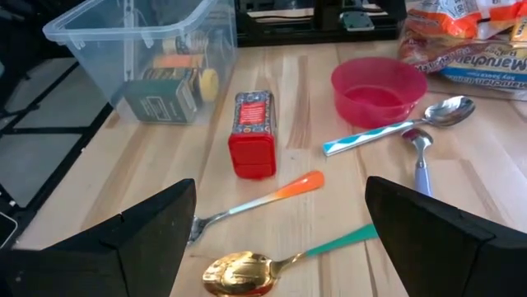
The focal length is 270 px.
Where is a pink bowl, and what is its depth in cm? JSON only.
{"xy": [380, 85], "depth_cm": 40.2}
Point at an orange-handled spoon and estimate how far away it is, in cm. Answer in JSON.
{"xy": [308, 182], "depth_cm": 29.9}
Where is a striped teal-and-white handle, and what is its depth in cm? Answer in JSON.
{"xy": [344, 143], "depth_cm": 32.3}
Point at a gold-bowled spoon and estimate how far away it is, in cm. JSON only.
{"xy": [242, 275], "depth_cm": 22.0}
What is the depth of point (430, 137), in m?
0.31
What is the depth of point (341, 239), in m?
0.25
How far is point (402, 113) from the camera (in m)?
0.33
